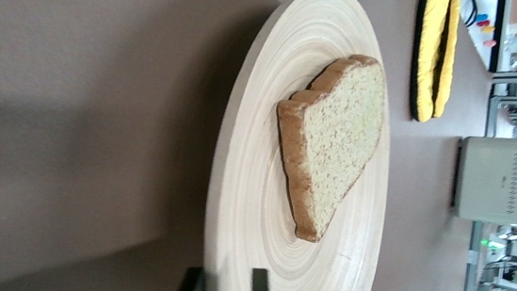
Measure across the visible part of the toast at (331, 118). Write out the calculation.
True size ~ 12.1 cm
Endpoints: (331, 63), (331, 220)
Apparent size = 220 - 63 = 157 px
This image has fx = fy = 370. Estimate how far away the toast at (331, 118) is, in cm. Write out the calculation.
Depth = focal length * true size / apparent size = 370 * 12.1 / 157 = 28.5 cm
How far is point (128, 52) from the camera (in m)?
0.178
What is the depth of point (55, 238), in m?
0.159
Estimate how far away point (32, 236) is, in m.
0.151
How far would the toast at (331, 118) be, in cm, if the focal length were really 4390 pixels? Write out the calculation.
Depth = focal length * true size / apparent size = 4390 * 12.1 / 157 = 338.3 cm
